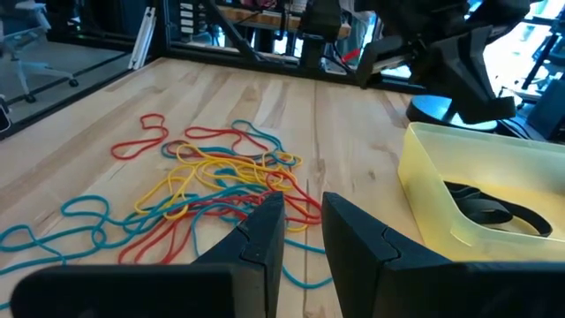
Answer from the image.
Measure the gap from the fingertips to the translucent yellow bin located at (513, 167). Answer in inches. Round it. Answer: 16
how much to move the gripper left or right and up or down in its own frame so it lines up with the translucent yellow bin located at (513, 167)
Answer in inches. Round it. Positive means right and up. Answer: 12, -4
